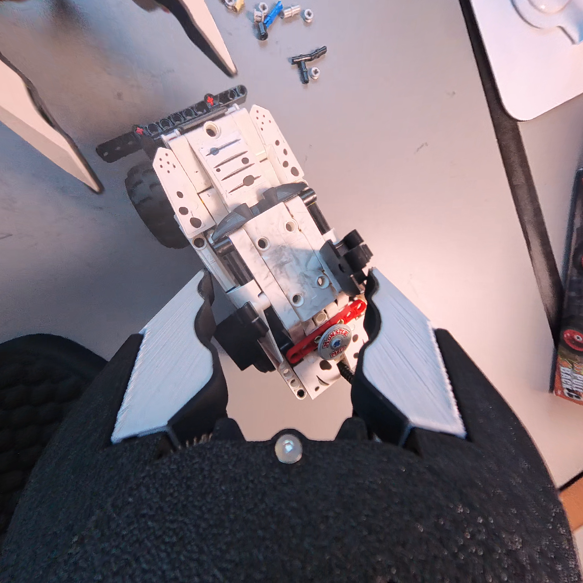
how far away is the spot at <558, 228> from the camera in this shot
27.9 centimetres
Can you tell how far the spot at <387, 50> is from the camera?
22.6 centimetres
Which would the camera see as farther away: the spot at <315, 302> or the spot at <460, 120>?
the spot at <460, 120>
